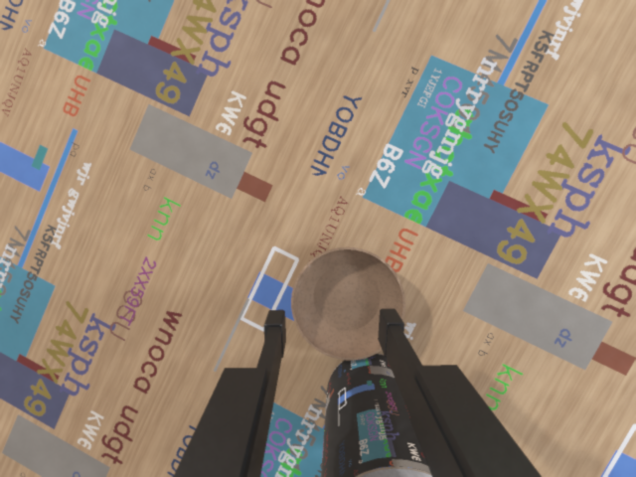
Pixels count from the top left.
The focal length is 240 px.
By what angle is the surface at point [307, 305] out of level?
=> 33°
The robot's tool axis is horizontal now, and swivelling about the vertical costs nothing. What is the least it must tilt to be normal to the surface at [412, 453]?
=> 0°
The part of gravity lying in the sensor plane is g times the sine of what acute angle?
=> 5°
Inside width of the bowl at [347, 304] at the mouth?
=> 0.084 m
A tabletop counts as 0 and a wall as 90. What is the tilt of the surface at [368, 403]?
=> 90°
